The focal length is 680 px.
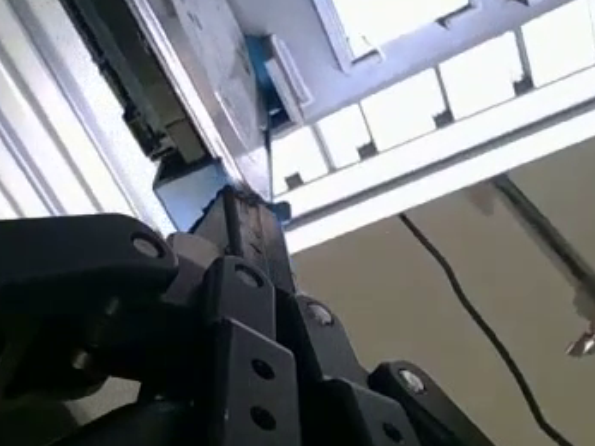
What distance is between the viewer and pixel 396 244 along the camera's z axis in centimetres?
136.9

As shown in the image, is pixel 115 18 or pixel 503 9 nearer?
pixel 115 18

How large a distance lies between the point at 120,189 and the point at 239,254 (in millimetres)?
233

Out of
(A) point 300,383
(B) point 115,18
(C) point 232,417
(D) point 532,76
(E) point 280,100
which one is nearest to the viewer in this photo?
(C) point 232,417

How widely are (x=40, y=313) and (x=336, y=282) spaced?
1.33m

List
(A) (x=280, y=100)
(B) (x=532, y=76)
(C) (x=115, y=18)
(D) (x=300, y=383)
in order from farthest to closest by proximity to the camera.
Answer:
(B) (x=532, y=76)
(A) (x=280, y=100)
(C) (x=115, y=18)
(D) (x=300, y=383)

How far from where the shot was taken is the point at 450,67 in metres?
0.34

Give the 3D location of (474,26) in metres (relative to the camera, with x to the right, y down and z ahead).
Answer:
(0.079, -0.089, 0.324)

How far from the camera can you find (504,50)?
1.112 ft

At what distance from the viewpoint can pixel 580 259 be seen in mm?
590

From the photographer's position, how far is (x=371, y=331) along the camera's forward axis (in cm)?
151.6

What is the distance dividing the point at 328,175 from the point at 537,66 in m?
0.11

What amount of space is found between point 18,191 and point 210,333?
28.5 cm

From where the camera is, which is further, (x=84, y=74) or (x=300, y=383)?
(x=84, y=74)

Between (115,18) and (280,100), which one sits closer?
(115,18)

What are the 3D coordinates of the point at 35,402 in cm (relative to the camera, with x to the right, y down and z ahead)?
(-4.0, 2.7, 9.9)

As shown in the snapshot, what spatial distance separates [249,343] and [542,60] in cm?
29.1

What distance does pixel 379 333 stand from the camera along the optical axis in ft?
4.99

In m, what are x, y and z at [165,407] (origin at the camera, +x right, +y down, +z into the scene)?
(-0.017, 0.024, 0.087)

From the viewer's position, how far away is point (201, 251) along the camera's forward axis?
0.442 feet

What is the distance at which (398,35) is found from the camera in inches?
12.33

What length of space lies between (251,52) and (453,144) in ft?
0.40

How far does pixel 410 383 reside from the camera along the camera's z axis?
0.12 m
